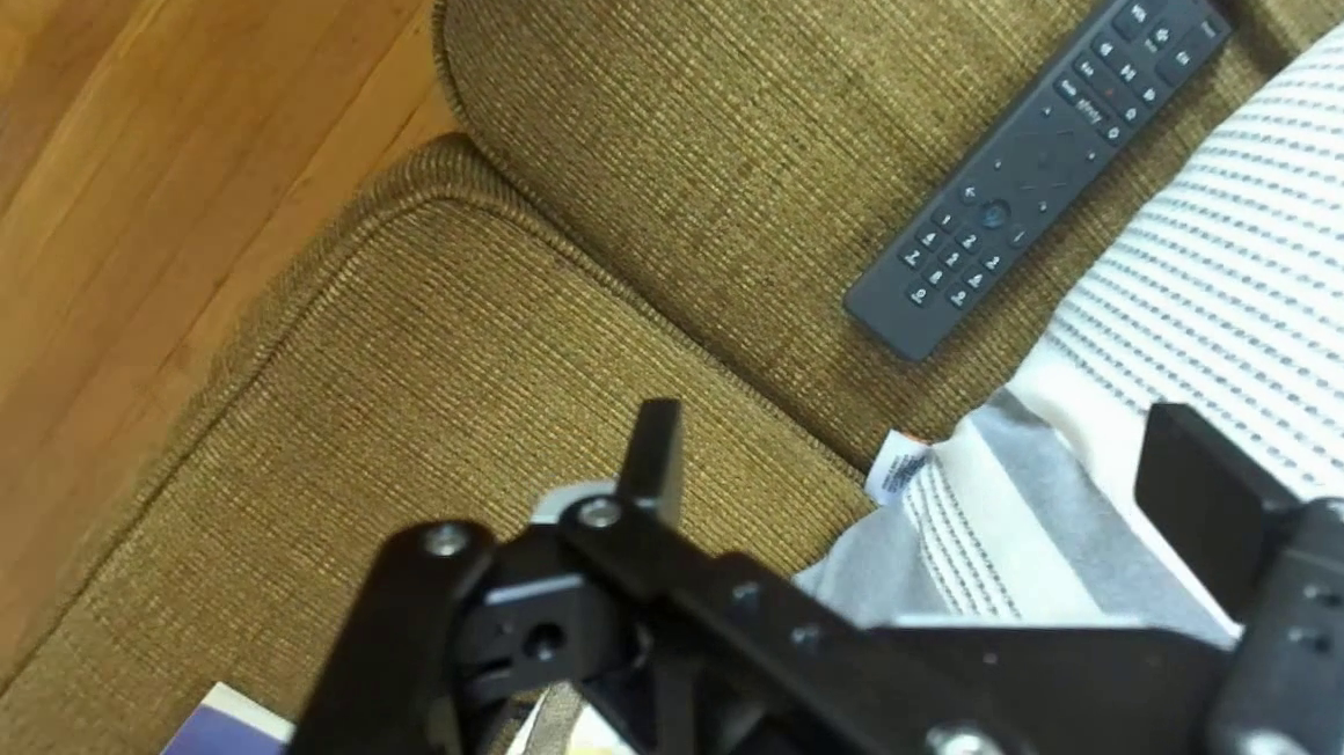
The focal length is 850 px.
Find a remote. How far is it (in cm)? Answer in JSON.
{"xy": [1043, 147], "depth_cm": 32.4}
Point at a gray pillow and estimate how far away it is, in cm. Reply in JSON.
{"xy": [1332, 234], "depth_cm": 25.1}
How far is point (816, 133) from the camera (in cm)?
33.9
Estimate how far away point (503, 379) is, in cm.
37.0
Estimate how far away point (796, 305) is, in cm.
36.9
